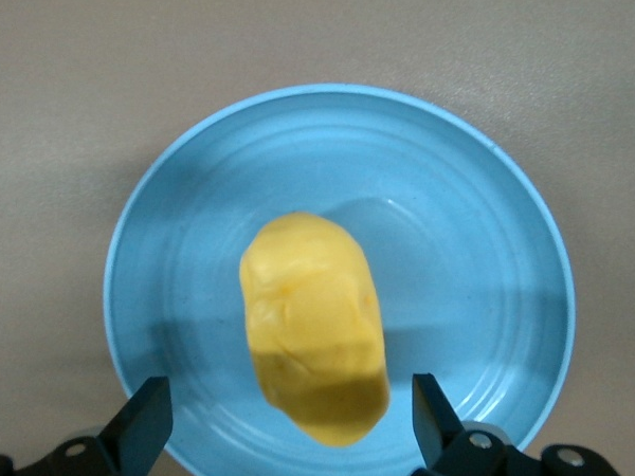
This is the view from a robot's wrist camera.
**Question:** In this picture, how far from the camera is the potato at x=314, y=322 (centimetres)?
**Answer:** 13.8 cm.

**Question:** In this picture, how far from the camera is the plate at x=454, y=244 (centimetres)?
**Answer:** 17.9 cm.

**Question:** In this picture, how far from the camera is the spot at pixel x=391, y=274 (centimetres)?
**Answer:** 18.6 cm.

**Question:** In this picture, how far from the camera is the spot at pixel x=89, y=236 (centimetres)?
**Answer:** 20.1 cm.

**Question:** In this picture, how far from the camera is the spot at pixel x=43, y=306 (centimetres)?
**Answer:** 21.2 cm.

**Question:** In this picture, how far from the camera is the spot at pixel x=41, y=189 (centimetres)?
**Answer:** 19.9 cm.

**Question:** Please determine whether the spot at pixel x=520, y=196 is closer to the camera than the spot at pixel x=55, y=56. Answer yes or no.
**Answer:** Yes.

